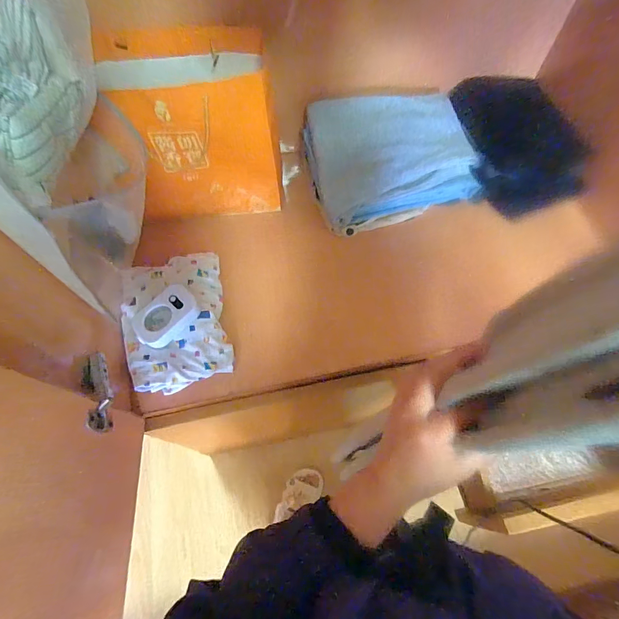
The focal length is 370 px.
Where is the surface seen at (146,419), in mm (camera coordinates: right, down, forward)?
(-278, 187, 634)

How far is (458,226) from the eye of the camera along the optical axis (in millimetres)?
768

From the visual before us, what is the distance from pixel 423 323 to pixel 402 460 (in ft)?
1.36

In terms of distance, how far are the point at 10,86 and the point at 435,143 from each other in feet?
2.15

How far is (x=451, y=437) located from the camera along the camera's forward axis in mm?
281

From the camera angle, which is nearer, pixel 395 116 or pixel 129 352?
pixel 129 352

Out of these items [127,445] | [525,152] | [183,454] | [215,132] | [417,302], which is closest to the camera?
[127,445]

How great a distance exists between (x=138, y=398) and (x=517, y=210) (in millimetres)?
803

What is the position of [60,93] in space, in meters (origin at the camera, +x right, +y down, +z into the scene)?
(-0.263, -0.228, 0.393)

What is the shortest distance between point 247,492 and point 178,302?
0.77 meters

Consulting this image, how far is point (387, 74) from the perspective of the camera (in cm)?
76.5

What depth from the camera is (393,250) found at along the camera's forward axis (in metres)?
0.74

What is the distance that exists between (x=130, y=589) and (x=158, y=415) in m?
0.75

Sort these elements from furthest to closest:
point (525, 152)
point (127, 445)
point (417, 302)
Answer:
point (525, 152)
point (417, 302)
point (127, 445)

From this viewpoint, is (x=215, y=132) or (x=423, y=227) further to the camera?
(x=423, y=227)

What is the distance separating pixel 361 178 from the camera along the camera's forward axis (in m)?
0.70

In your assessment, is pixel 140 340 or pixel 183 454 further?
pixel 183 454

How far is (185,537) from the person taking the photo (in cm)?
110.0

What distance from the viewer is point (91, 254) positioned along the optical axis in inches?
20.11

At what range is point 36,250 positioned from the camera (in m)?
0.42

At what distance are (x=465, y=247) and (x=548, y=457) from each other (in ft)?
1.57

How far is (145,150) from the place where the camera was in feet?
2.10

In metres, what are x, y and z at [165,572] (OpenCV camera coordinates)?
(-0.412, 0.750, 1.059)
